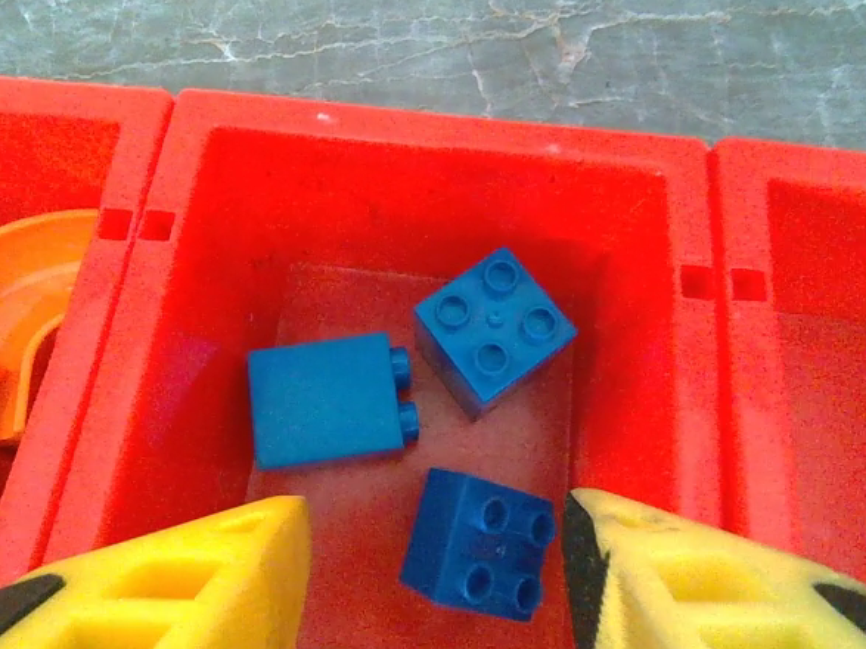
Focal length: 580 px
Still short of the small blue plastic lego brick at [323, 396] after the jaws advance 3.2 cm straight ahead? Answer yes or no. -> yes
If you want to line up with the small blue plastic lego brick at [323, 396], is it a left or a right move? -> left
